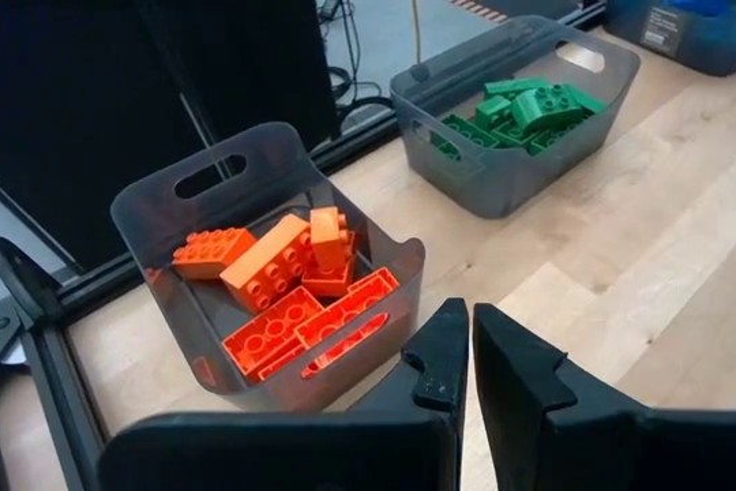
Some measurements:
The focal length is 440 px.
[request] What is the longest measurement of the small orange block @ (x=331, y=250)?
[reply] about 4.3 cm
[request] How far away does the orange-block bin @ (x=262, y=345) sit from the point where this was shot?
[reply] about 28.4 cm
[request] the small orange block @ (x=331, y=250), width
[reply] about 2.6 cm
